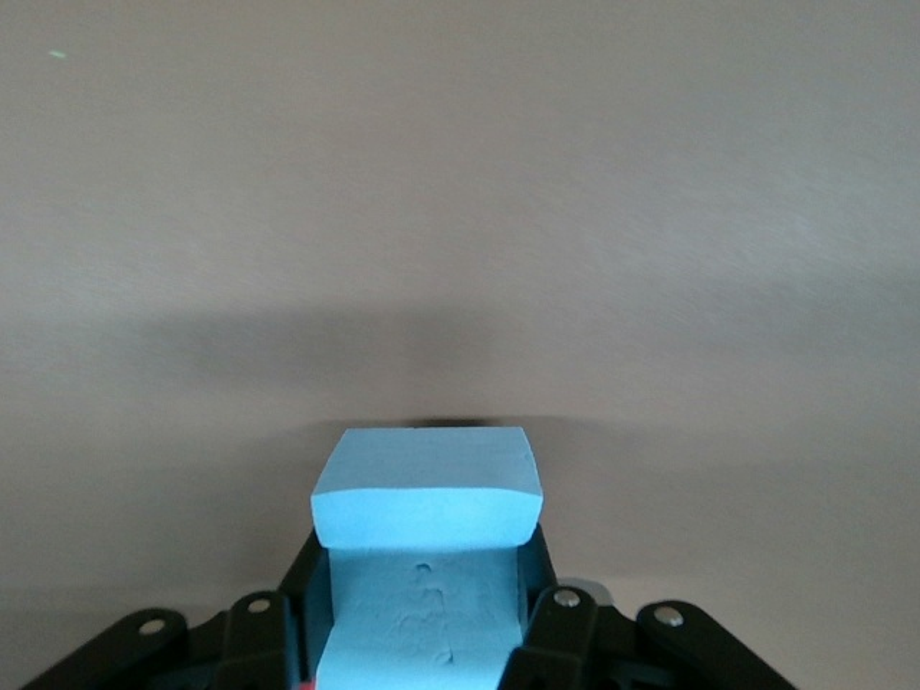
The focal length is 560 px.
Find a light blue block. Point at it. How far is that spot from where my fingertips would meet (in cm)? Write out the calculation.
Where the fingertips would meet: pixel (426, 549), depth ≈ 16.4 cm
Light blue block: pixel (397, 489), depth ≈ 14.5 cm
Forward = object depth - fingertip depth = 14.5 - 16.4 = -1.9 cm
Right of the fingertips ≈ -0.6 cm
Down from the fingertips ≈ -2.3 cm
Distance = sqrt(forward^2 + right^2 + down^2) = sqrt((-1.9)^2 + (-0.6)^2 + (-2.3)^2) = 3.0 cm
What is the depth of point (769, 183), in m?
0.21
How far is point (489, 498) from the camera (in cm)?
14.5
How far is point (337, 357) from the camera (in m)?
0.22
